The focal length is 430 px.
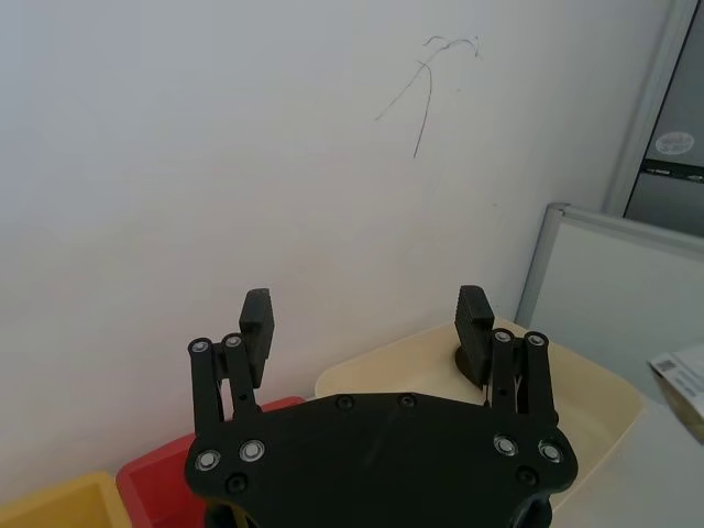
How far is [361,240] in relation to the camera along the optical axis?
543mm

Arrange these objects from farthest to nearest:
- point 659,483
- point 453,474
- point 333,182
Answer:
1. point 659,483
2. point 333,182
3. point 453,474

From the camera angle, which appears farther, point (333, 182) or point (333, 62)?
point (333, 182)

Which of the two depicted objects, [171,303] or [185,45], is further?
[171,303]

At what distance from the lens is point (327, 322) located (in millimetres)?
550

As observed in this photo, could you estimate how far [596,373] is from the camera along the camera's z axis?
0.595 m

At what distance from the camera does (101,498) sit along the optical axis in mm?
329

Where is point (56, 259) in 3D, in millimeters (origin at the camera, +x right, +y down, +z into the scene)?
(-216, -5, 314)

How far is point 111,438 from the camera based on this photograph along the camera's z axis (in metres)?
0.386

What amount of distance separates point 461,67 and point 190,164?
1.187 ft

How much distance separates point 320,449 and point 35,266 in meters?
0.297

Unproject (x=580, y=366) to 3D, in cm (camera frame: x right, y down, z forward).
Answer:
(32.7, 14.4, 61.2)

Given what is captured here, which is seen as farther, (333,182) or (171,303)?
(333,182)

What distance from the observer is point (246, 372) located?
0.484 ft

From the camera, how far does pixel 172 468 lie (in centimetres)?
37.4

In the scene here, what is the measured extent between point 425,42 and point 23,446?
54.0 cm

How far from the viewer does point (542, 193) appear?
78.6 centimetres

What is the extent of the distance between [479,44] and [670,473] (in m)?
0.621

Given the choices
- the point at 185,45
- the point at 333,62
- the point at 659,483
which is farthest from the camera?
the point at 659,483

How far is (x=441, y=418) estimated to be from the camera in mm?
116

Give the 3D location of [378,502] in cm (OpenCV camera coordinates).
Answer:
(0.6, 5.3, 9.7)

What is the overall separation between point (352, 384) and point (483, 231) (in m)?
0.349

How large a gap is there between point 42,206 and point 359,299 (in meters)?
0.370
